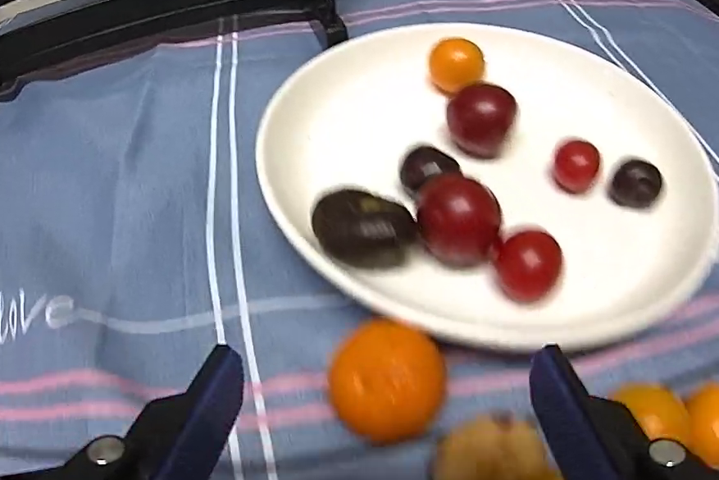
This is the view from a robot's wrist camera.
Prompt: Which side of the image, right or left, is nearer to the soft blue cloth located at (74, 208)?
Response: left

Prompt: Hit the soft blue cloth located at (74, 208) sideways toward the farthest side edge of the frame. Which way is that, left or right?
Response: right

